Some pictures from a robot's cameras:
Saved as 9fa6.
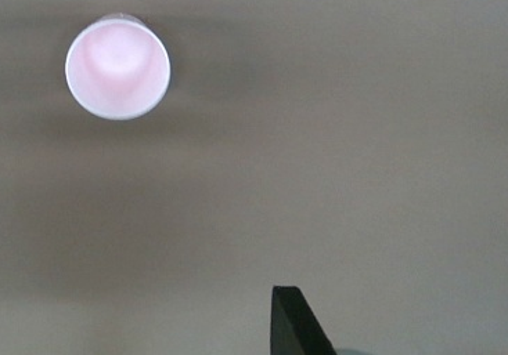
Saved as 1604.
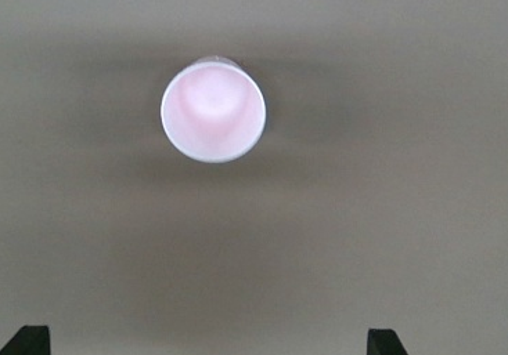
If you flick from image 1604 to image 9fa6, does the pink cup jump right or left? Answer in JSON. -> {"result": "left"}
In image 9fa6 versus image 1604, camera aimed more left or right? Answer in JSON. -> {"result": "right"}
